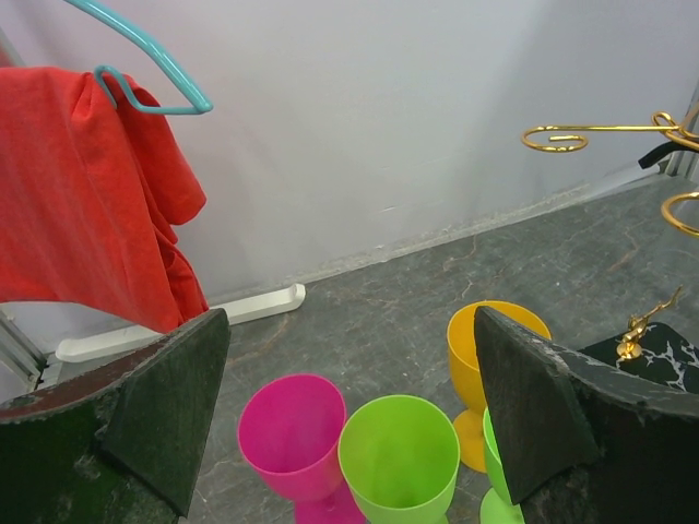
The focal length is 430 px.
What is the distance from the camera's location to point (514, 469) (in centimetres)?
11.1

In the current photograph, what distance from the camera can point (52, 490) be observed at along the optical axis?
0.206ft

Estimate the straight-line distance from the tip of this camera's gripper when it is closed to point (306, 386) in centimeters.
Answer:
22.5

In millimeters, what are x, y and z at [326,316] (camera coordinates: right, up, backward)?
(-45, -81, -631)

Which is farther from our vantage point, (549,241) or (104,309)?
(549,241)

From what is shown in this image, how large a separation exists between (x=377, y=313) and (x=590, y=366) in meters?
0.53

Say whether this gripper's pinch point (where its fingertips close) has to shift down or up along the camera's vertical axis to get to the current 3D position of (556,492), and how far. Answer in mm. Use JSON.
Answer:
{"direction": "down", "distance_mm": 30}

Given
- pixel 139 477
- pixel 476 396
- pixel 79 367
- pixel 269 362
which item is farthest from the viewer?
pixel 79 367

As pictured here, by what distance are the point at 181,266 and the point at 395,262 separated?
1.300 feet

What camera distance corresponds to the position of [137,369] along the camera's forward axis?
92 millimetres

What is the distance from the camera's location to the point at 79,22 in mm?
437

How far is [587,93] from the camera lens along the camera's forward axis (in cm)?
65.7

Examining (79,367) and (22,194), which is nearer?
(22,194)

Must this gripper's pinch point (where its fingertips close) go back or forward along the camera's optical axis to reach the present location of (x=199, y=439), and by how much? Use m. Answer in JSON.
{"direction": "back", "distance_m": 0.029}

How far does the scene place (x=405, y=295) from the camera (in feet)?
2.10

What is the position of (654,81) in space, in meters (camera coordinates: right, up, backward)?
(0.489, 0.295, -0.690)

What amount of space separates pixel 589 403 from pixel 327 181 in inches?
21.93

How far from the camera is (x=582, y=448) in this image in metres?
0.08

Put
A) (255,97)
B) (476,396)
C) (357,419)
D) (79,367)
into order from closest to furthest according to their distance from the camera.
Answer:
(357,419) < (476,396) < (255,97) < (79,367)

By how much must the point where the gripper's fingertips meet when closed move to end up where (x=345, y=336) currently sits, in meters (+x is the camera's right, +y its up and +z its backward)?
(-0.012, -0.086, -0.445)

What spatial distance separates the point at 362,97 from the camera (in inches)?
21.84

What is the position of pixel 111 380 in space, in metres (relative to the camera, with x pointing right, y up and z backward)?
(-0.050, -0.024, -0.086)

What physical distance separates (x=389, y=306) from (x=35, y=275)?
1.415 ft

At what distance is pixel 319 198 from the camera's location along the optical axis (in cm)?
62.1

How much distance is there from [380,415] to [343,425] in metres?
0.03

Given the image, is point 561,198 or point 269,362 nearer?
point 269,362

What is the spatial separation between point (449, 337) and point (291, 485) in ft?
0.56
